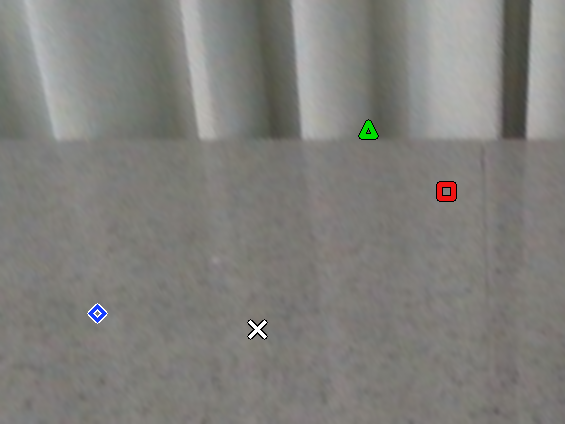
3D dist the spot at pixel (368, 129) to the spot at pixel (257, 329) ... 12.1 in
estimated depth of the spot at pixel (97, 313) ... 18.2 in
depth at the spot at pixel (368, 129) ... 27.7 in
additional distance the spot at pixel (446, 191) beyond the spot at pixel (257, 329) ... 5.3 in
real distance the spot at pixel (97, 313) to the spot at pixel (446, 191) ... 9.5 in
